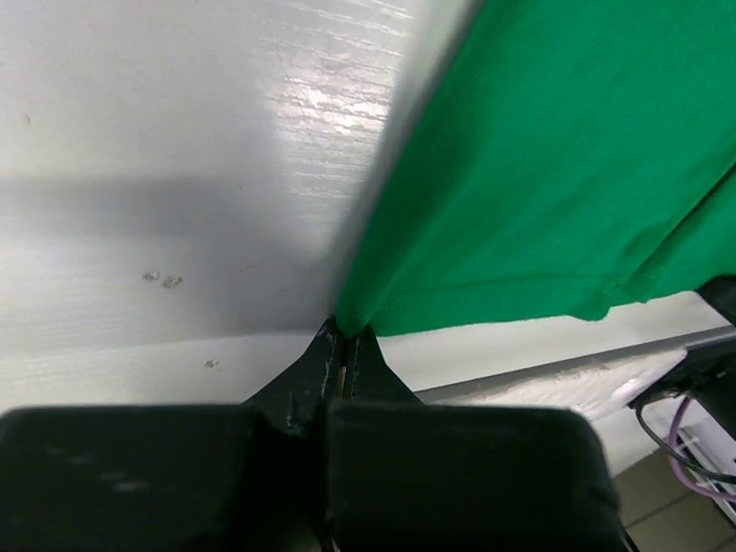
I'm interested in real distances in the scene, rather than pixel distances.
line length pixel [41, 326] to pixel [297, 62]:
3 inches.
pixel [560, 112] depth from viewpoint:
4 inches.
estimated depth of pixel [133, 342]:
5 inches.
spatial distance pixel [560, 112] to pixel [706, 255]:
6 inches.
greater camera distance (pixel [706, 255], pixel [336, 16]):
Pixel [706, 255].
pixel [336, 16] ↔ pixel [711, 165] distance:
6 inches.
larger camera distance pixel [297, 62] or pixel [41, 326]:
Pixel [41, 326].
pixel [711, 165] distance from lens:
6 inches.
